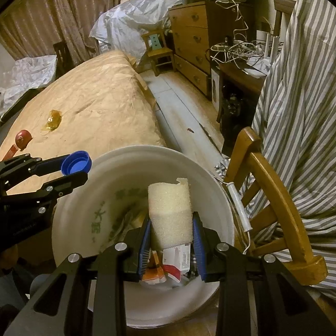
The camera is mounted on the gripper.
Estimate the distance from the camera to the pale sponge block near [170, 214]. Measure in meters. Answer in JSON. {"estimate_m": 0.111}
Estimate the distance from the camera to the wooden chair near [276, 196]. Measure in meters. Answer in JSON. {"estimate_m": 0.193}
Estimate the distance from the camera to the cap near [76, 163]. Measure in meters. Answer in JSON. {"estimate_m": 0.175}
Estimate the distance from the camera to the surface at [205, 187]. Measure in meters. Answer in JSON. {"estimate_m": 0.216}
Estimate the distance from the camera to the surface at [189, 71]. Measure in meters. Answer in JSON. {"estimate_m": 1.297}
